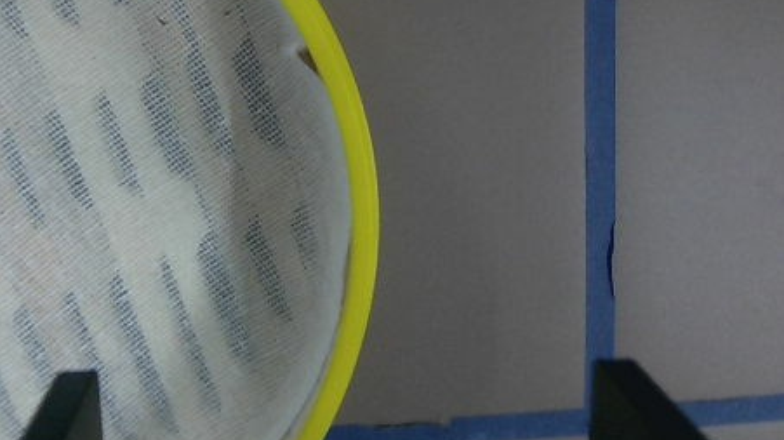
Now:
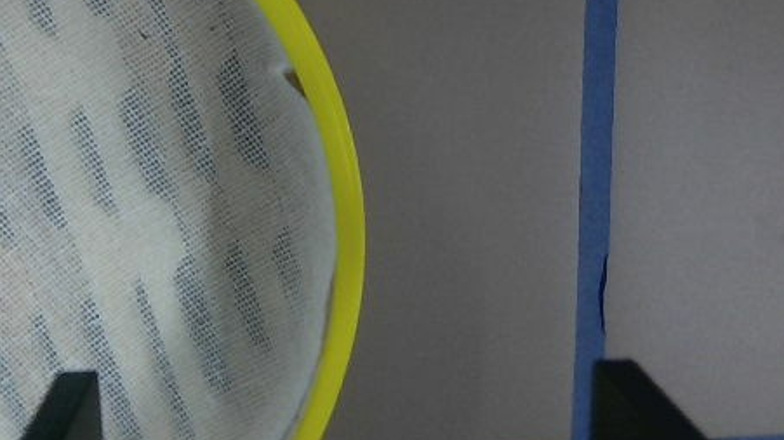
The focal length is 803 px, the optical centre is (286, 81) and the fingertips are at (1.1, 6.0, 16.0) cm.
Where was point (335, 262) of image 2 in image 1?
[350, 233]
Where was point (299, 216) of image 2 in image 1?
[315, 190]
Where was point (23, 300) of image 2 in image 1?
[54, 278]
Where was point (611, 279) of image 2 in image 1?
[618, 245]
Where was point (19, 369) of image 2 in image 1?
[53, 345]
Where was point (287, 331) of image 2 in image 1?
[307, 300]
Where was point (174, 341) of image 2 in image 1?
[199, 314]
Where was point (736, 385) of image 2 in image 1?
[745, 345]
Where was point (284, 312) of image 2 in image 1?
[303, 282]
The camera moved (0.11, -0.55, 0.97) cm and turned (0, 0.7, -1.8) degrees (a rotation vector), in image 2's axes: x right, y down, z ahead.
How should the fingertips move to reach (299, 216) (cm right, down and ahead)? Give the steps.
Match in image 1: (315, 190)
Lens distortion: small
Corrected for the turn = (315, 190) rotated by (0, -0.7, 1.8) degrees = (302, 191)
Disparity in y = 191 − 216 = -25 px
Pixels from centre = 191 − 81 = 110 px
Depth = (focal length × move down − pixels from centre × move ahead) / disparity = (803 × (-0.55) − 110 × 0.97) / (-25) = (-441.65 − 106.7) / (-25) = -548.35 / (-25) = 21.9 cm
Right of the camera = (x − centre x) × depth / focal length = (299 − 286) × 21.9 / 803 = 0.4 cm
Down from the camera = (y − centre y) × depth / focal length = (216 − 81) × 21.9 / 803 = 3.7 cm
Offset = (right, down, depth) − fingertips = (0.4, 3.7, 21.9) − (1.1, 6.0, 16.0) = (-0.7, -2.3, 5.9) cm
Is that point where the fingertips would close? no
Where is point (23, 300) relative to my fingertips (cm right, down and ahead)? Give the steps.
Match in image 1: (54, 278)
Lens distortion: small
Corrected for the turn = (54, 278) rotated by (0, -0.7, 1.8) degrees = (37, 271)
Disparity in y = 271 − 300 = -29 px
Pixels from centre = 271 − 81 = 190 px
Depth = (focal length × move down − pixels from centre × move ahead) / disparity = (803 × (-0.55) − 190 × 0.97) / (-29) = (-441.65 − 184.3) / (-29) = -625.95 / (-29) = 21.6 cm
Right of the camera = (x − centre x) × depth / focal length = (23 − 286) × 21.6 / 803 = -7.1 cm
Down from the camera = (y − centre y) × depth / focal length = (300 − 81) × 21.6 / 803 = 5.9 cm
Offset = (right, down, depth) − fingertips = (-7.1, 5.9, 21.6) − (1.1, 6.0, 16.0) = (-8.2, -0.1, 5.6) cm
Is that point where the fingertips would close? no
